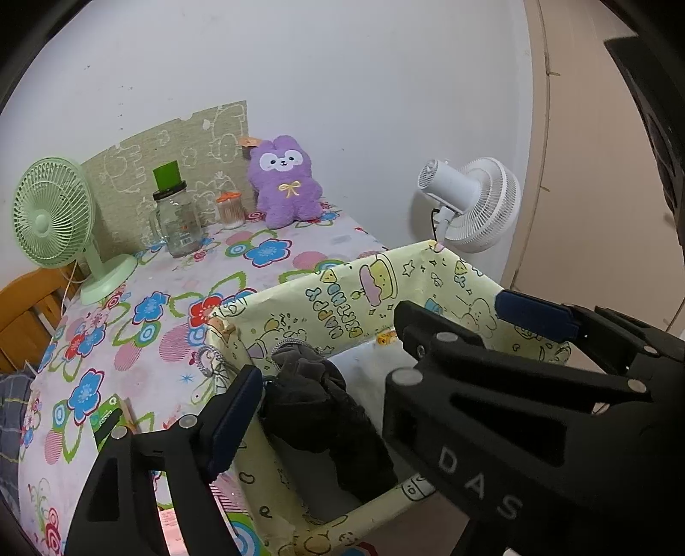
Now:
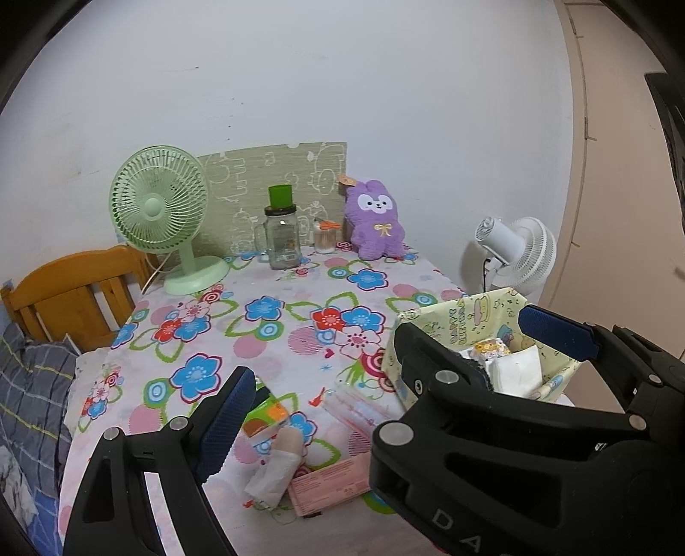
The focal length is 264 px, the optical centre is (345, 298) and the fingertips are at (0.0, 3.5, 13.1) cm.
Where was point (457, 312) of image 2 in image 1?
[324, 291]
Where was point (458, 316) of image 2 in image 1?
[329, 298]
